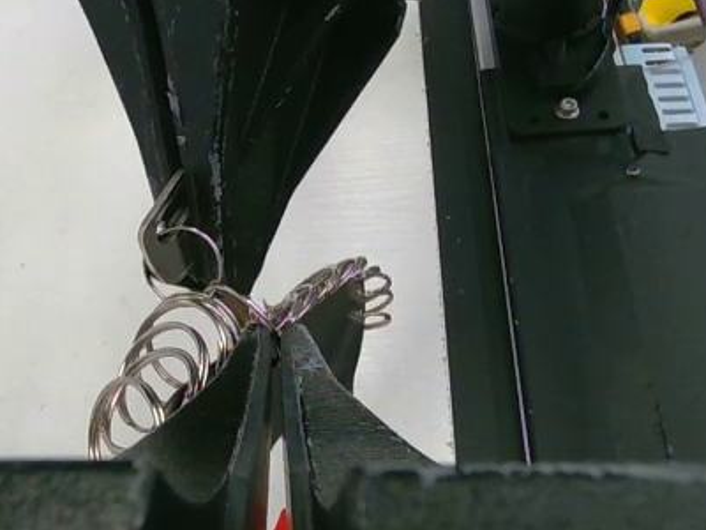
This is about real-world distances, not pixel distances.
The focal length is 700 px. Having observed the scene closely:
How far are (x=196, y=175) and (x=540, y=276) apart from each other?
28.2cm

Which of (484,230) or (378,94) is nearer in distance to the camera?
(484,230)

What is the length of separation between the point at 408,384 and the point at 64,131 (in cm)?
29.8

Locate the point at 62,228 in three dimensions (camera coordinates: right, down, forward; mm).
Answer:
(-187, -23, 431)

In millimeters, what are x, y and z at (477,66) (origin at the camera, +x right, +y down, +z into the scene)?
(83, -133, 473)

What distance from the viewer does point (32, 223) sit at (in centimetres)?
43.4

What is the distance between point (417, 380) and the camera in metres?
0.370

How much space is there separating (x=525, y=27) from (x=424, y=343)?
0.700 feet

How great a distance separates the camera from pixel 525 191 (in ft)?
1.367

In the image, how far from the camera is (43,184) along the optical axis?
44.9 cm

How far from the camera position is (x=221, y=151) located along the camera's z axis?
0.139 meters

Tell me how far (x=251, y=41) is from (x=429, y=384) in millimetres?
263

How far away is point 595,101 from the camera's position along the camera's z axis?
1.431ft

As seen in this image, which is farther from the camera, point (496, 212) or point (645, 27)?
point (645, 27)

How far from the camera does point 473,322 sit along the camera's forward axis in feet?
1.272

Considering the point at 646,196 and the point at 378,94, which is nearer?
the point at 646,196

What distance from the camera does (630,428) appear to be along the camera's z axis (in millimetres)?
346

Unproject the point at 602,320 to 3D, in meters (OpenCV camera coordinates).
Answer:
(0.129, 0.029, 0.374)

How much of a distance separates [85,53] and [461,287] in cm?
33.2

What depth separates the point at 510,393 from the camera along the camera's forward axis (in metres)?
0.367

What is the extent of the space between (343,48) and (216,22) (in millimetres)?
47

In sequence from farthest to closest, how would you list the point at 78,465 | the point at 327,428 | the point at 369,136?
the point at 369,136
the point at 327,428
the point at 78,465

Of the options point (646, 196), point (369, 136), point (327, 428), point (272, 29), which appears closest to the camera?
point (327, 428)
